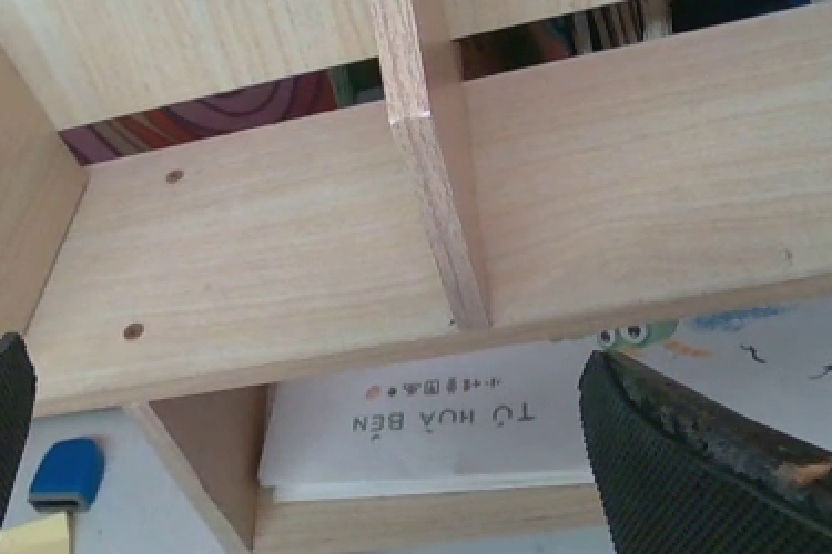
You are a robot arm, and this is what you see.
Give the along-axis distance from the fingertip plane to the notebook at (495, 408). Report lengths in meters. Approx. 0.121 m.
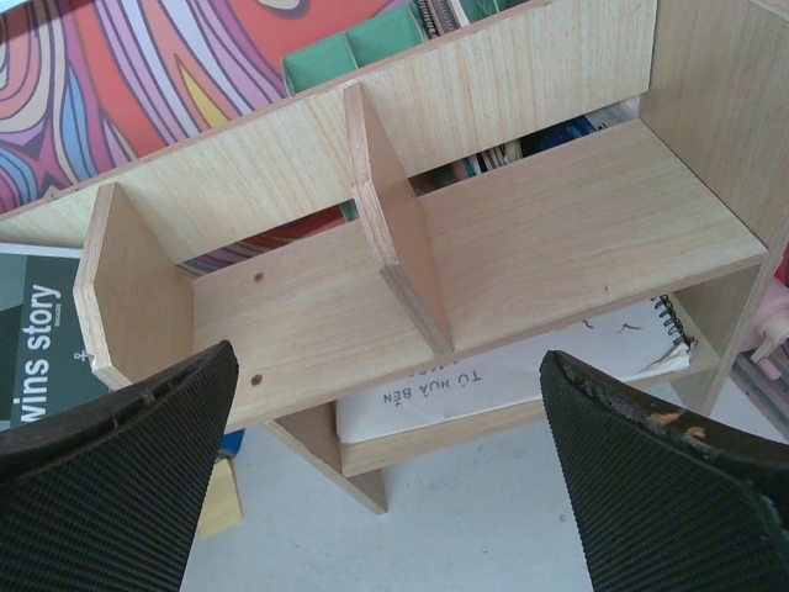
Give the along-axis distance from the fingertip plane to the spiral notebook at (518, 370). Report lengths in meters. Approx. 0.127 m.
